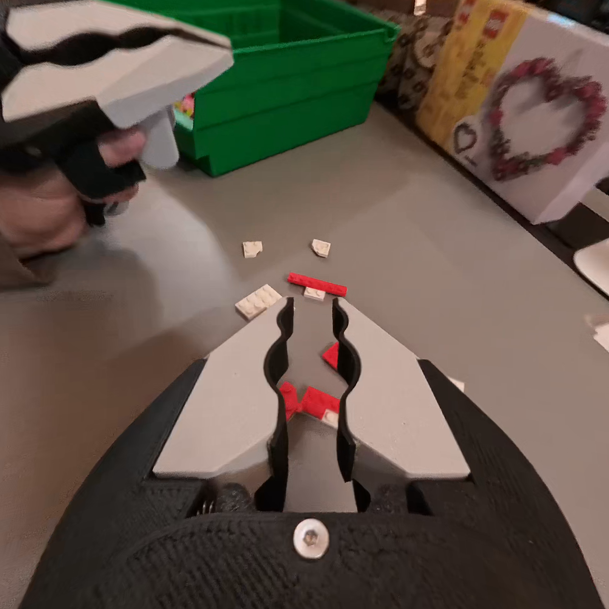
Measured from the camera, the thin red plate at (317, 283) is 0.245 m away.
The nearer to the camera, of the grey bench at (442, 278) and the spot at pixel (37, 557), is the spot at pixel (37, 557).
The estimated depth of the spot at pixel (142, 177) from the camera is 0.191 m.
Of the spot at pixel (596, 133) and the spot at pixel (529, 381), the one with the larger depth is the spot at pixel (596, 133).
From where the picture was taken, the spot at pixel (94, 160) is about 0.163 m away.
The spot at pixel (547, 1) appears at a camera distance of 2.986 m.
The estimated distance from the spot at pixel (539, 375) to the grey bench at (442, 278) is 0.107 m.
